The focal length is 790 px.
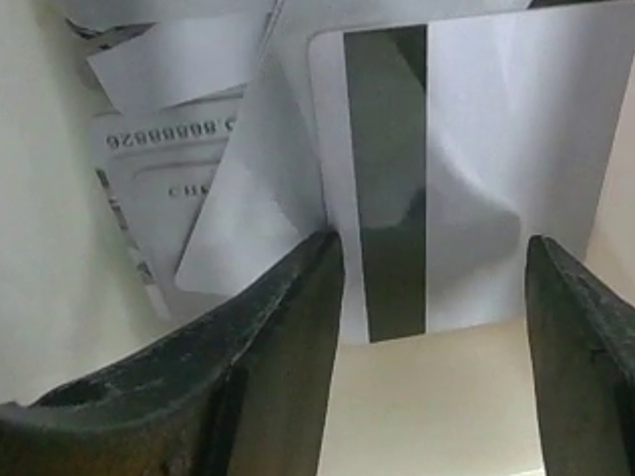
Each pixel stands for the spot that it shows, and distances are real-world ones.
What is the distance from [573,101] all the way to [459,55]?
0.024 meters

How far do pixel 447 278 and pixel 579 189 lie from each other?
33 millimetres

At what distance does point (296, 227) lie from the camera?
151 millimetres

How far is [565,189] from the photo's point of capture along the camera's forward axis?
14.7cm

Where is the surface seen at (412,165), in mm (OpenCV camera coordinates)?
(18, -13, 143)

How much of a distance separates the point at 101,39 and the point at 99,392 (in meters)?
0.065

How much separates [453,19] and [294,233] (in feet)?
0.169

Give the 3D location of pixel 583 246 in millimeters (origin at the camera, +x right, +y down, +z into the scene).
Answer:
(55, 2, 157)

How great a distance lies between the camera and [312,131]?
13.8cm

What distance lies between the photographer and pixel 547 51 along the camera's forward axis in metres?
0.127

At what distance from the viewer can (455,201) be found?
14.9 centimetres

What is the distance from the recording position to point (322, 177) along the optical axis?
0.144 meters

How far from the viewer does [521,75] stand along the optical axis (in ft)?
0.429

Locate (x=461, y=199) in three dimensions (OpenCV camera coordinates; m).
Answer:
(0.027, -0.007, 0.148)

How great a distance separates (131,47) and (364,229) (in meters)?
0.054

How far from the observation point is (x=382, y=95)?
0.437 ft

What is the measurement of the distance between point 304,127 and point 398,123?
0.016m

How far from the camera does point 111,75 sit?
129 mm
